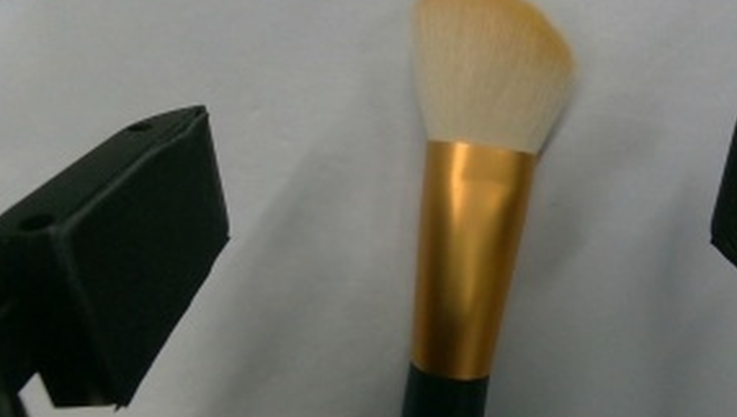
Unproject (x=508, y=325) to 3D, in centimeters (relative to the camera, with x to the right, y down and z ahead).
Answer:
(3.2, 2.7, 12.6)

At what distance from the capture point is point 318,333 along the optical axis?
13.3cm

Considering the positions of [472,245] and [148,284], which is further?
[472,245]

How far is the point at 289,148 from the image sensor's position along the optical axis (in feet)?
0.430

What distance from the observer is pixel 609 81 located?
11.9 centimetres

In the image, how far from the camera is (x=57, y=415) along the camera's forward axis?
0.143m

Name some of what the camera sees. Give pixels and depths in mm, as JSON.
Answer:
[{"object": "makeup brush", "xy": [472, 253], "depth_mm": 113}]

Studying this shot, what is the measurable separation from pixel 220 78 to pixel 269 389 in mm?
73

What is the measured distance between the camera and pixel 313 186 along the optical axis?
5.15 inches

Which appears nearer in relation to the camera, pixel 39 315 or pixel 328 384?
pixel 39 315

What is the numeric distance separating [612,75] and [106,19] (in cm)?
11.7

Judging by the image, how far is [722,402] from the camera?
119 mm

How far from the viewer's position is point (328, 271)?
13.1 centimetres

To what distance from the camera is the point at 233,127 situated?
13.3cm

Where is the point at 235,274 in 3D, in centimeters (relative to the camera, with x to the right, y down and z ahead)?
(-3.0, 1.5, 13.5)

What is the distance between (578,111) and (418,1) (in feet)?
0.144

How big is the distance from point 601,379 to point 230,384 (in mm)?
86
